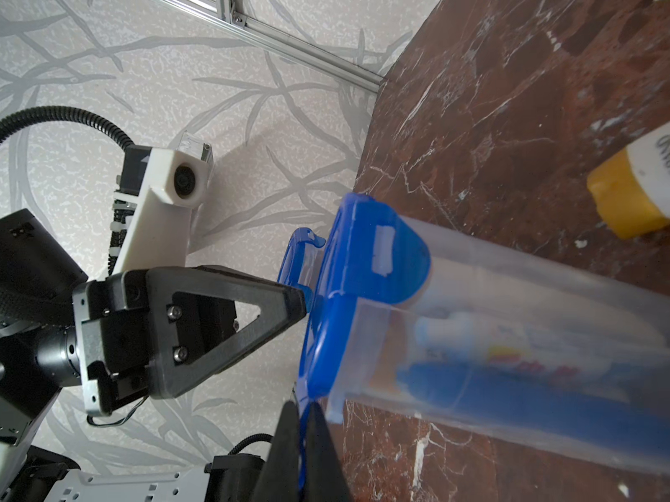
In camera coordinates, the spot at pixel 480,147 has a depth of 298 millimetres.
The scene depth at the spot at pixel 33,306 is 146 millimetres.
From the camera's viewpoint, the closer of the spot at pixel 540,82 and the spot at pixel 501,457 is the spot at pixel 501,457.
The estimated distance from the spot at pixel 501,457 to the spot at pixel 480,147 is 243 millimetres.
In camera coordinates, the spot at pixel 299,154 has a depth of 701 millimetres.
The spot at pixel 515,217 appears at a camera distance of 237 millimetres.
The spot at pixel 189,364 appears at a camera distance of 143 millimetres.
